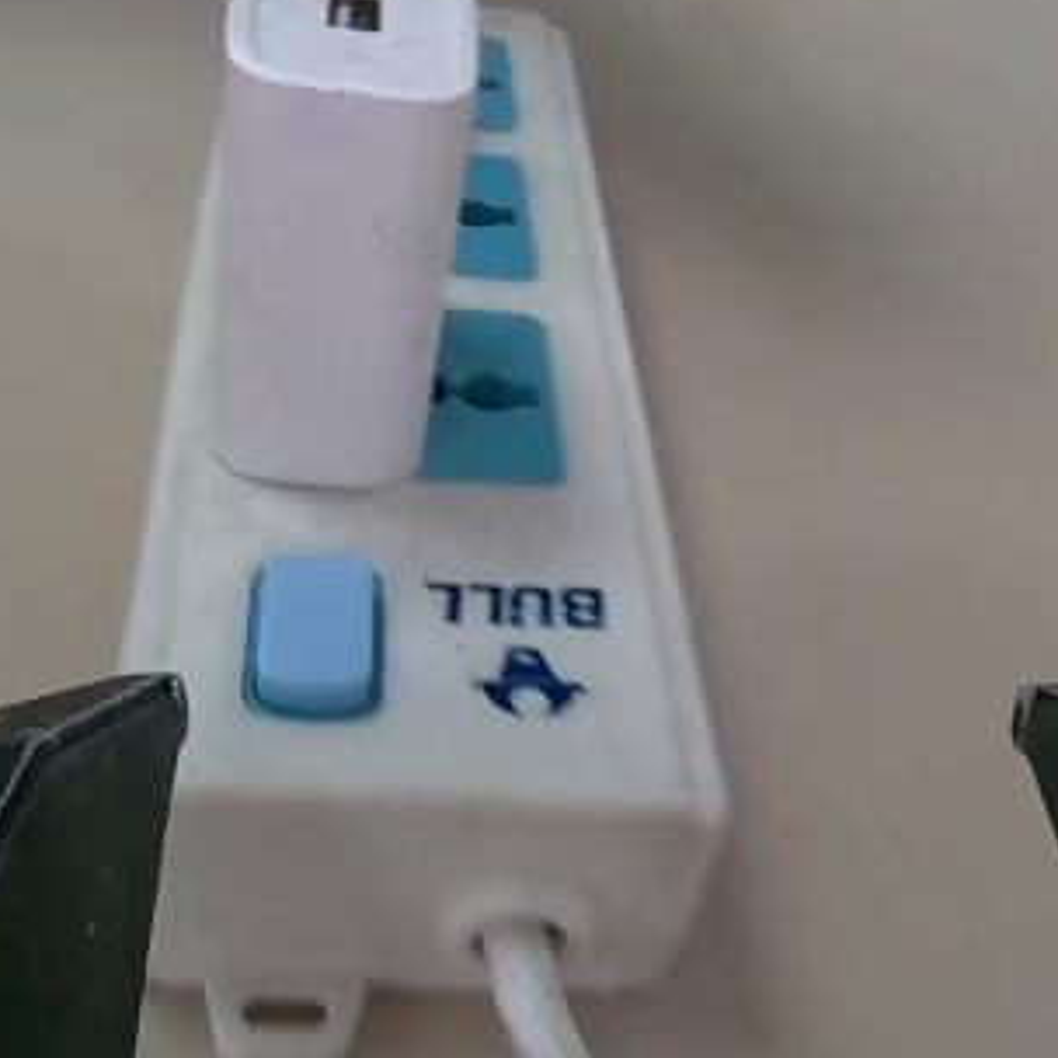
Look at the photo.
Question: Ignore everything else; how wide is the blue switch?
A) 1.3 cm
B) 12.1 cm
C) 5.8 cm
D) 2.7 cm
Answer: A

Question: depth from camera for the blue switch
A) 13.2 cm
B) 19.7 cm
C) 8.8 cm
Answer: A

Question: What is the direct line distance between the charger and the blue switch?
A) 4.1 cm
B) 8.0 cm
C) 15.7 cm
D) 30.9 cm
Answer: A

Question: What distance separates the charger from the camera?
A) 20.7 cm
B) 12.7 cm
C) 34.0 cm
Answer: B

